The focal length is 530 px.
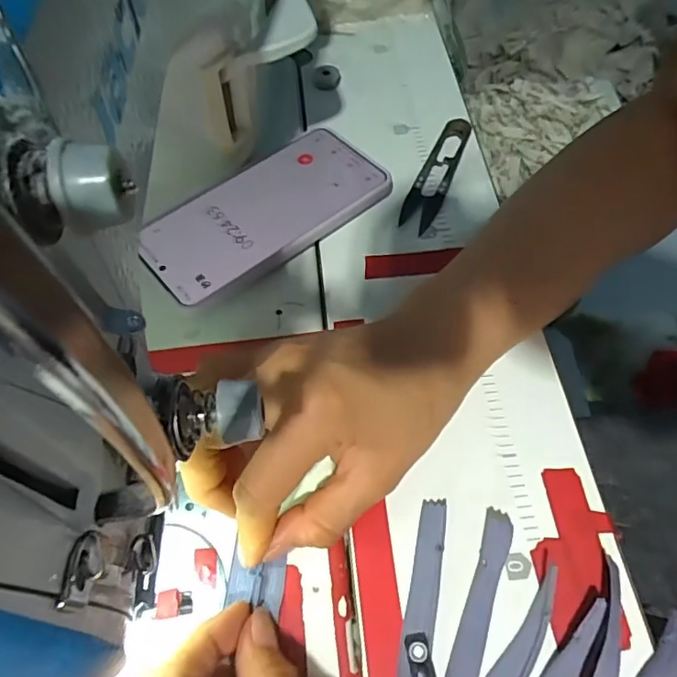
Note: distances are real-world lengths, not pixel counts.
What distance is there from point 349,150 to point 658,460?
0.330 m

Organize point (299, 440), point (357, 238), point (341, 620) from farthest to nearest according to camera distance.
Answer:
point (357, 238)
point (341, 620)
point (299, 440)

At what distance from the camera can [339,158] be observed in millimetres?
351

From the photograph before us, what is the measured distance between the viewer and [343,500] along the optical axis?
0.222 m

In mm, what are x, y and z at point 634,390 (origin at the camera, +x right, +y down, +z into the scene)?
(300, 53, 538)

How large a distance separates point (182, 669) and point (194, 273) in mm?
196

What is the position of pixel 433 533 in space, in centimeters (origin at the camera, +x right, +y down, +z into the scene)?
(4.3, 8.8, 24.0)

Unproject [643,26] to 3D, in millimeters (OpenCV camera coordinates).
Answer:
(994, -1018, 1727)

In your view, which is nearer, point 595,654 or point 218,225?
point 595,654

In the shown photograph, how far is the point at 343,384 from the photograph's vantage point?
206 millimetres

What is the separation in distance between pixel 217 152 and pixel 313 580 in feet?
0.853

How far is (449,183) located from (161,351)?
212 millimetres

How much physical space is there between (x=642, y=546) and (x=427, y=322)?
29.6cm

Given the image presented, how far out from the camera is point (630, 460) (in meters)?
0.413

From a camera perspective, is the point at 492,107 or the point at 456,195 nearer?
the point at 456,195

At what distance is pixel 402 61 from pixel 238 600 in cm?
39.6

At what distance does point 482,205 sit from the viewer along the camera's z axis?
34.6 centimetres

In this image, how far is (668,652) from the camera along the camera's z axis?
21.3 centimetres

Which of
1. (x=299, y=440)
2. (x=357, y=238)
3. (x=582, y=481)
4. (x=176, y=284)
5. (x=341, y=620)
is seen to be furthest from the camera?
(x=357, y=238)

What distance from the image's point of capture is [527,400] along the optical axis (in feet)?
0.895

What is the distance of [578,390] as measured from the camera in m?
0.602

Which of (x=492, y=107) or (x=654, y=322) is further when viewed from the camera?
(x=492, y=107)

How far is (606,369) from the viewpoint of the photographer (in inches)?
23.13
